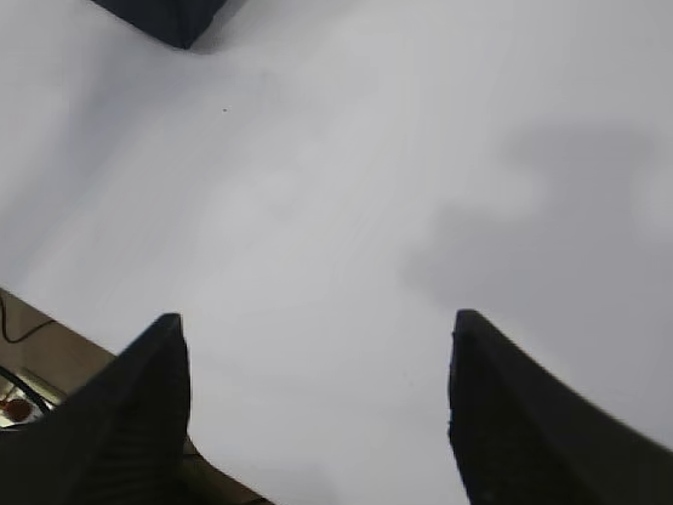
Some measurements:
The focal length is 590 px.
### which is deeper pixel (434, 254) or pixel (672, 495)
I think pixel (434, 254).

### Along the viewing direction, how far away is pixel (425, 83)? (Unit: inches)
Somewhere near 17.6 inches.

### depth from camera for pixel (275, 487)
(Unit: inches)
13.5 inches from the camera.

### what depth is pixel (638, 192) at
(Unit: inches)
Its depth is about 16.4 inches.

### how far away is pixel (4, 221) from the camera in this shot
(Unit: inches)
Depth: 15.6 inches.

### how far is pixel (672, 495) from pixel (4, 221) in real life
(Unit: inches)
Estimated: 16.6 inches.

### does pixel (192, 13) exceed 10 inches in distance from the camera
Yes

